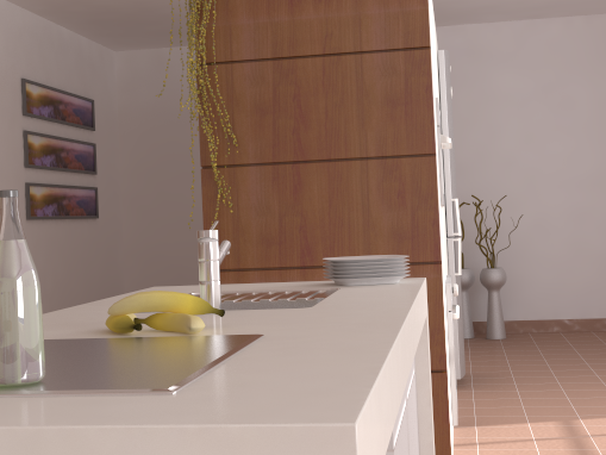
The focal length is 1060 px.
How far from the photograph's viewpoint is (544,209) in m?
8.50

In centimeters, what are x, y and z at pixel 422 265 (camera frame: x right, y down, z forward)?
(44, 14, 395)

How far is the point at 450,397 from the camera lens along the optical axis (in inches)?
175

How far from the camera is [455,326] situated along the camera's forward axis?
5.92 metres

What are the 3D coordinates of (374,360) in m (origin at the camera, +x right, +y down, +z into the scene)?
(0.09, 0.17, 1.37)

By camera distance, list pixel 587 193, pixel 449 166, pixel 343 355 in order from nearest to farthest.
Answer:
pixel 343 355
pixel 449 166
pixel 587 193

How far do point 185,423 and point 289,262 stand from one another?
9.95 feet

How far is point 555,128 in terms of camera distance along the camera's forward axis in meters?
8.48

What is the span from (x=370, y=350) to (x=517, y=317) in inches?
287

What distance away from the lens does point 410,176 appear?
3.95m

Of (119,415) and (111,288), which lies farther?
(111,288)

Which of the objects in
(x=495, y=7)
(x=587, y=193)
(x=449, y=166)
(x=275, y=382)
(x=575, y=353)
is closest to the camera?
(x=275, y=382)

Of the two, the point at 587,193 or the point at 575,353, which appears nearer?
the point at 575,353

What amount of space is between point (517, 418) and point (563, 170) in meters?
3.82

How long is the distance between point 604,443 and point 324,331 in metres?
3.08

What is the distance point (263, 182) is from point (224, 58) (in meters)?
0.50

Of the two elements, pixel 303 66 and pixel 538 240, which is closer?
pixel 303 66

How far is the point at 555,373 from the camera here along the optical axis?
639 cm

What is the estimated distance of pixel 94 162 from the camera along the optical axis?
8.32 metres

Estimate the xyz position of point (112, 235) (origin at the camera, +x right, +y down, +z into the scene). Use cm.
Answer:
(-158, 6, 872)

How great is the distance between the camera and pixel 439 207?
418 centimetres

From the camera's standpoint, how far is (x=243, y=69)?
4.03 metres

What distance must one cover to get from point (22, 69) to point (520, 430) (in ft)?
13.5
